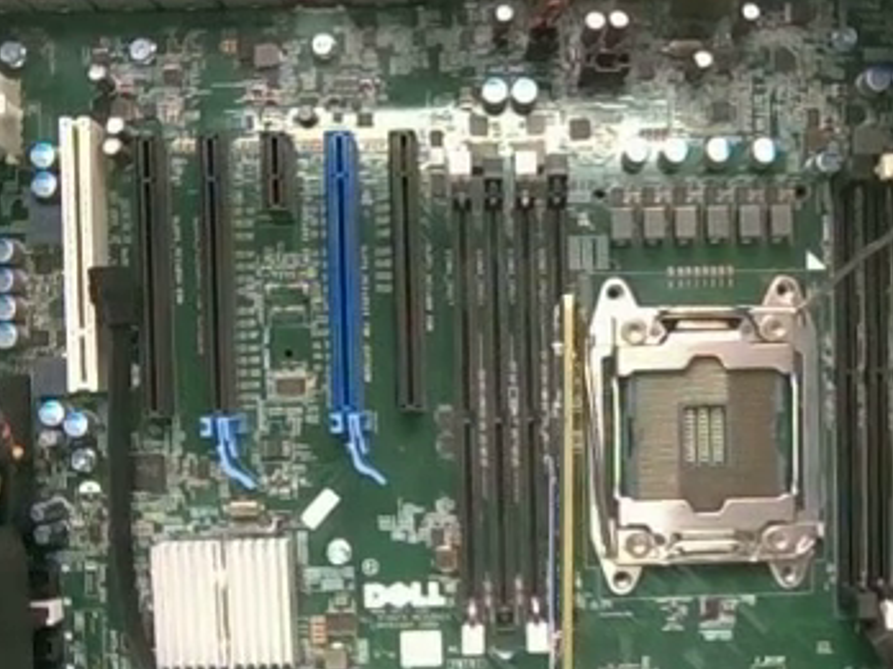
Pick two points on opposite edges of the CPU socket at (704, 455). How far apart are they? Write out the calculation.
True size ≈ 8.4 cm
Edges: (700, 306), (707, 562)
Size in the image = √((707 - 700)² + (562 - 306)²) = 256 px
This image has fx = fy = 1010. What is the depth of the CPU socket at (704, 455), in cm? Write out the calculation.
Distance from the camera = focal length · true size / size in the image = 1010 · 8.4 / 256 = 33.1 cm
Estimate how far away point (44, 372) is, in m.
0.325
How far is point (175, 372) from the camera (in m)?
0.329
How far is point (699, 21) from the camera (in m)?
0.332
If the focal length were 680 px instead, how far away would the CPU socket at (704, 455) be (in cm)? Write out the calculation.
Distance from the camera = focal length · true size / size in the image = 680 · 8.4 / 256 = 22.3 cm
